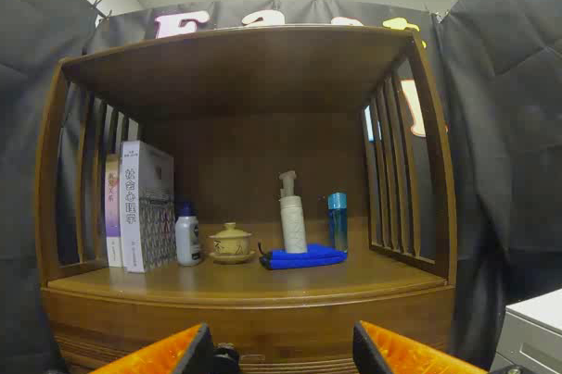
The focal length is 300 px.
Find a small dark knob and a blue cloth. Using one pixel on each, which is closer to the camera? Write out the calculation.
Small dark knob: pixel (224, 361), depth: about 28.6 cm
Blue cloth: pixel (320, 255), depth: about 56.0 cm
Depths: 28.6 < 56.0
Answer: small dark knob
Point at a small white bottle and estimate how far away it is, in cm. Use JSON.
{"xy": [187, 248], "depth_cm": 58.6}
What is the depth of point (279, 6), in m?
1.367
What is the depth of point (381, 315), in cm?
33.0
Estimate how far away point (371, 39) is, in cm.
46.9
